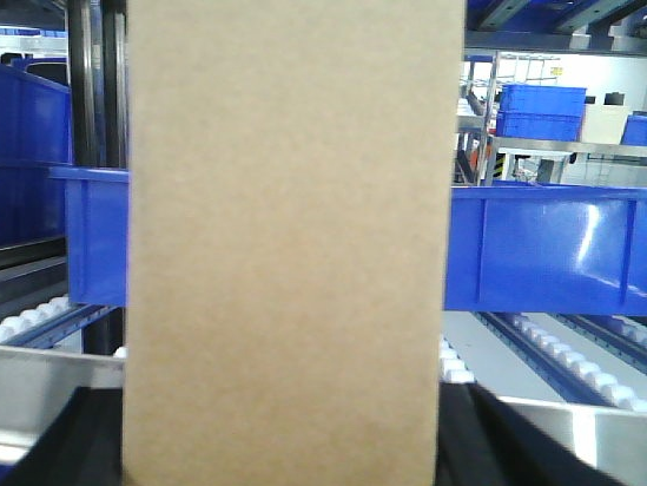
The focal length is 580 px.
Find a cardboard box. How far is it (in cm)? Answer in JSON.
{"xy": [288, 270], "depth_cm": 8.3}
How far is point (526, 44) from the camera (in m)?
1.247
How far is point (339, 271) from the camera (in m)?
0.083
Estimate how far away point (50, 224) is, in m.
1.118
